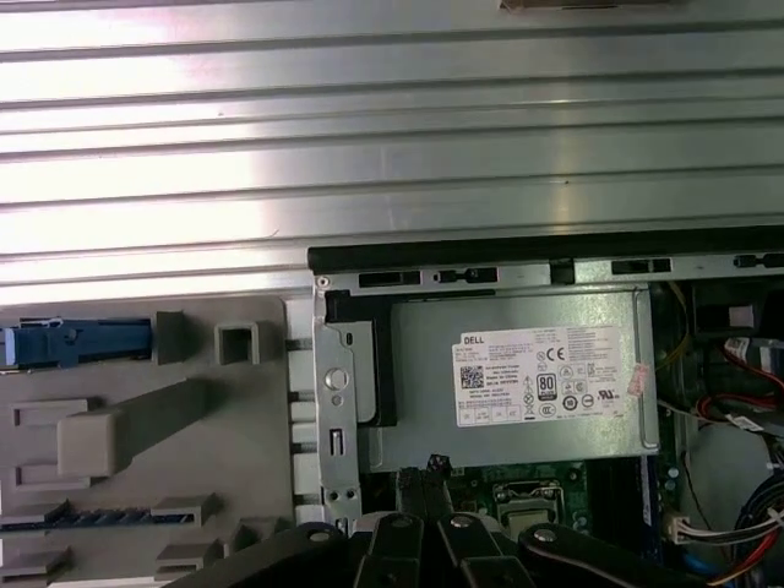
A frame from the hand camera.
Relative to the camera, the fixture at (147, 415) sits at a depth of 270 millimeters.
From the power supply at (515, 381) to the disk at (74, 343) it is 223 millimeters.
By my estimate, the power supply at (515, 381) is 220 millimeters from the camera.
